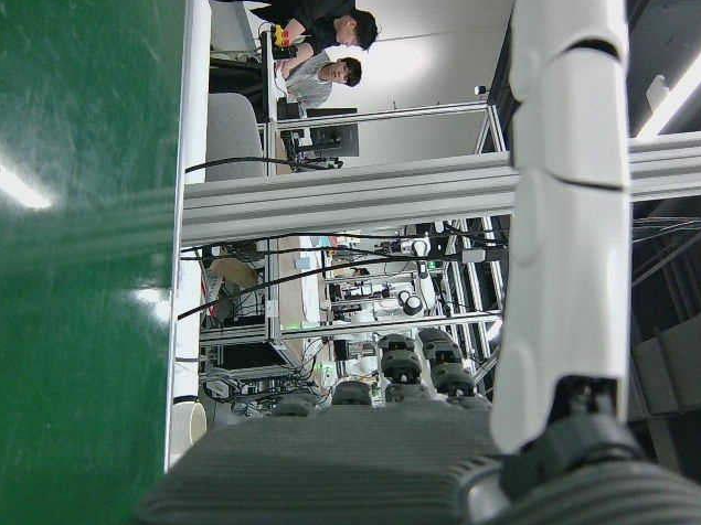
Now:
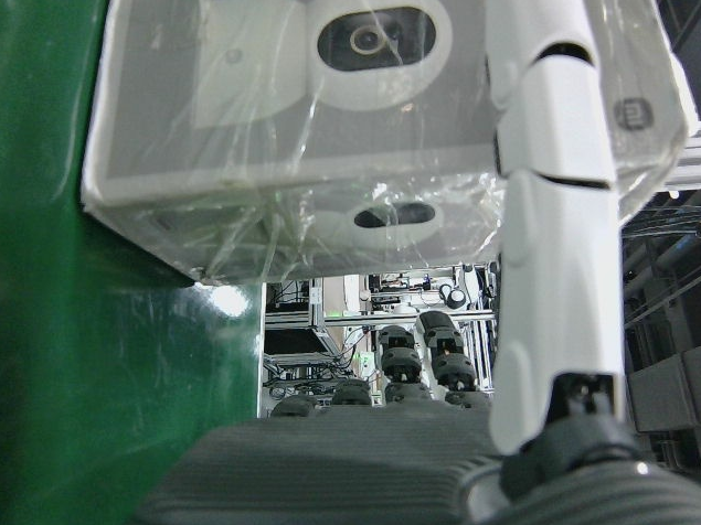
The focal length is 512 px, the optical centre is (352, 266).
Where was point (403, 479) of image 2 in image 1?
on the gripper
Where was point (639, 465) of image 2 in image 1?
on the gripper
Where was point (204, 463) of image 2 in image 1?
on the gripper
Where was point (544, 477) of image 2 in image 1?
on the gripper
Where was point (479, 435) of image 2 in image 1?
on the gripper
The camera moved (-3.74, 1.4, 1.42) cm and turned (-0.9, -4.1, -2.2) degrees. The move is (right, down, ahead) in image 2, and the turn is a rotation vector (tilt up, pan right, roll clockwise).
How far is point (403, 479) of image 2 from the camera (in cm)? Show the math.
In image 1: it moves with the camera, so can't triangulate
Depth by eye: about 8.2 cm
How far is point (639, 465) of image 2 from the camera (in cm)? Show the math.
In image 1: it moves with the camera, so can't triangulate
Depth by eye: about 6.7 cm
